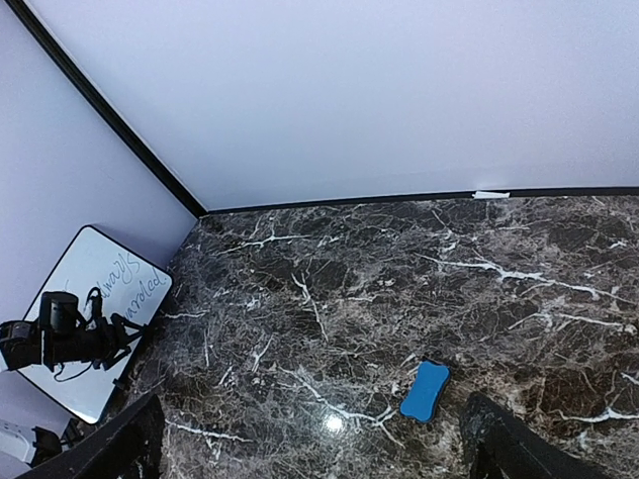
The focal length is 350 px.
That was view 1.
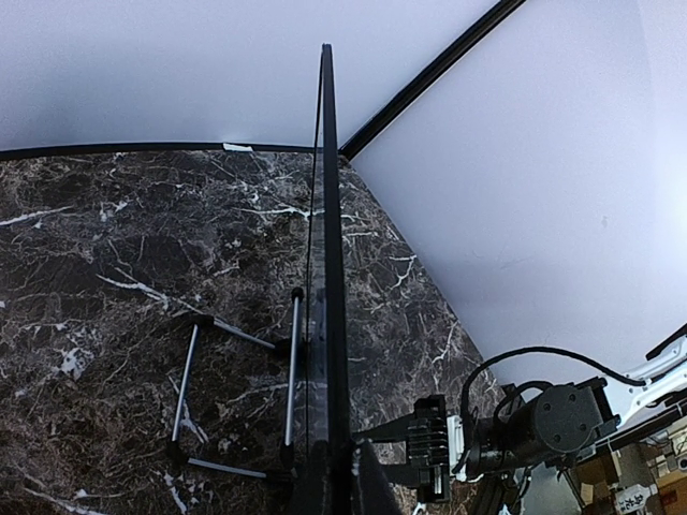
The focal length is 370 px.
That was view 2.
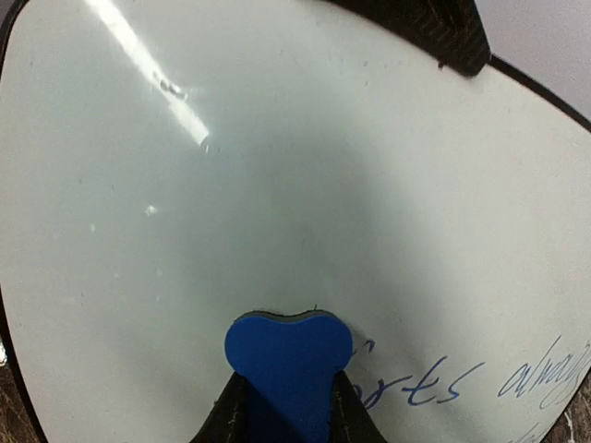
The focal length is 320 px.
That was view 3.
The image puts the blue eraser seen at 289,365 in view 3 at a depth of 9 centimeters.
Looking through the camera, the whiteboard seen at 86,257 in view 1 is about 71 centimeters away.
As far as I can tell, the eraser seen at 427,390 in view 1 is 36 centimeters from the camera.
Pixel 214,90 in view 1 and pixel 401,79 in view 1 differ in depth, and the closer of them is pixel 401,79 in view 1.
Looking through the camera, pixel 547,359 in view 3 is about 15 centimeters away.
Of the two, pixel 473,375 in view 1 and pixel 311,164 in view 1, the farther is pixel 311,164 in view 1.
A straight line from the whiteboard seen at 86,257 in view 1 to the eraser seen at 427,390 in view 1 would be 79 centimeters long.
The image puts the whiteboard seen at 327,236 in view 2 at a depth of 12 centimeters.
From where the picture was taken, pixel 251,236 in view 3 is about 10 centimeters away.
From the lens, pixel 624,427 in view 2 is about 64 centimeters away.
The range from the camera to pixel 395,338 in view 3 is 12 centimeters.
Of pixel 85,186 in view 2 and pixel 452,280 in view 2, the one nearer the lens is pixel 85,186 in view 2.
